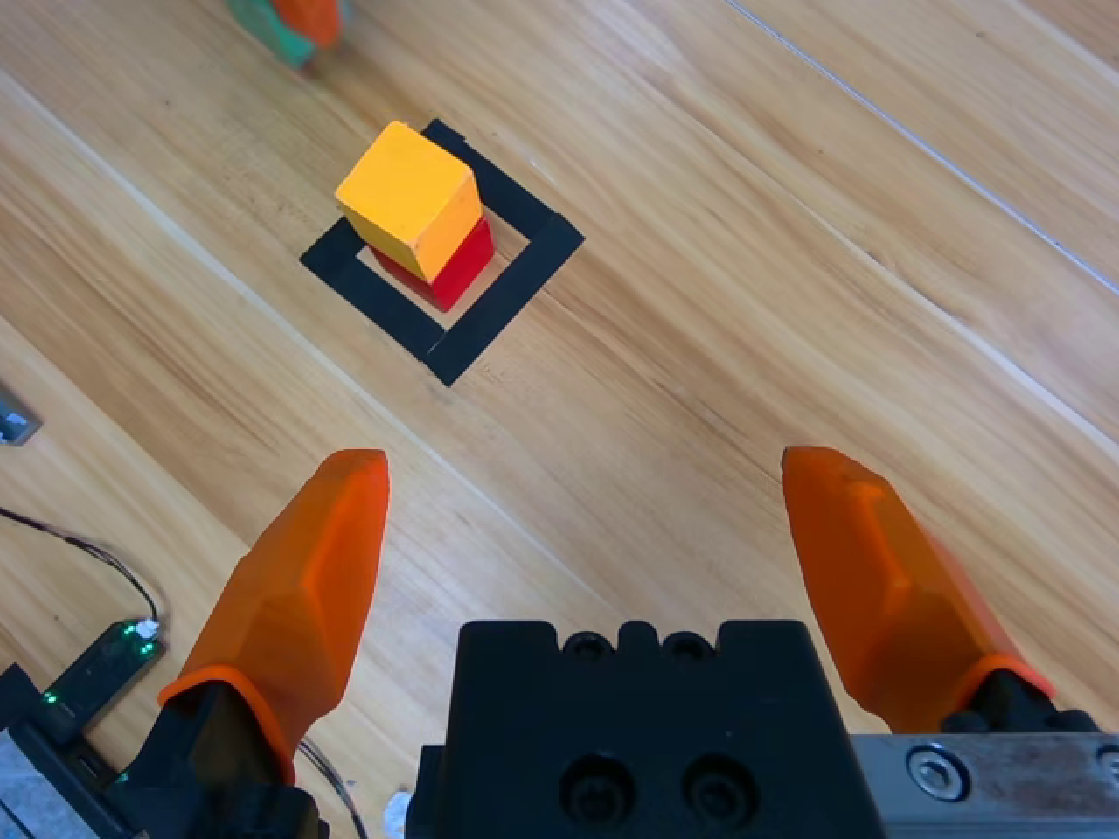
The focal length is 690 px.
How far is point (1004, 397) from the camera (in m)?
0.335
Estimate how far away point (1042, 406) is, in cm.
33.5
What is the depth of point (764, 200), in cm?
35.0
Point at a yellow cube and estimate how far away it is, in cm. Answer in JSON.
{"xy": [410, 200], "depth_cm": 26.5}
